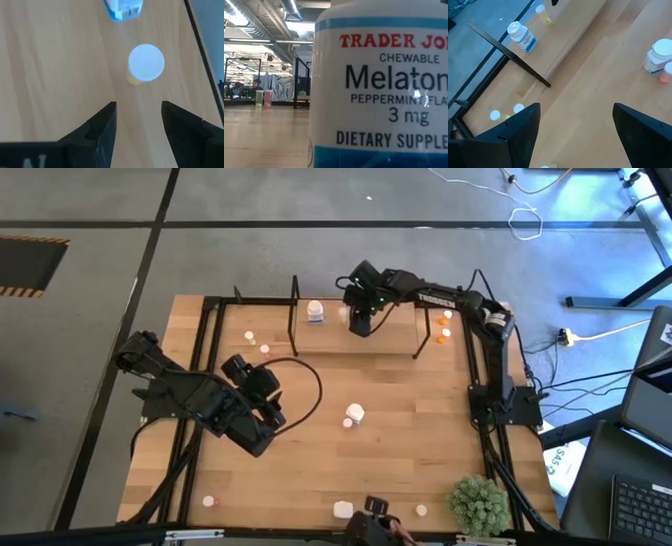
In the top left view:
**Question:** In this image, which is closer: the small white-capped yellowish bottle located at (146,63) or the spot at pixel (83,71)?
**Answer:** The small white-capped yellowish bottle located at (146,63).

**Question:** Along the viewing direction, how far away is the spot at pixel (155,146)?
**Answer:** 154 mm.

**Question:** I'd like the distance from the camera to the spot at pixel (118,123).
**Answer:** 158 mm.

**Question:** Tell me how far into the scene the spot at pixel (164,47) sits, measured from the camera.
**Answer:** 163 mm.

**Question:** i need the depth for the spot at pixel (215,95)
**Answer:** 161 mm.

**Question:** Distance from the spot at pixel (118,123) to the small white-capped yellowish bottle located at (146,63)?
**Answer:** 81 mm.

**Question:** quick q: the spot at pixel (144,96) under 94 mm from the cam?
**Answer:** No.

